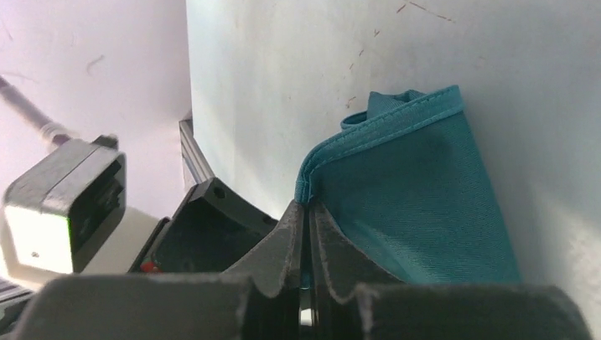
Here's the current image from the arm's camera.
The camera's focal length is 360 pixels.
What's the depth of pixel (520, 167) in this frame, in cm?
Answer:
about 13.0 centimeters
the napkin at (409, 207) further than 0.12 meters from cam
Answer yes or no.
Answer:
yes
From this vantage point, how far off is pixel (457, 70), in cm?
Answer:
about 14.4 centimeters
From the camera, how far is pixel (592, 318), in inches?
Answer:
about 4.7 inches
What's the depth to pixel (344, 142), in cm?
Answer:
about 13.9 centimeters
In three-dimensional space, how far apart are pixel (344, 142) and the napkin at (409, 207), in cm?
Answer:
about 3.8 centimeters
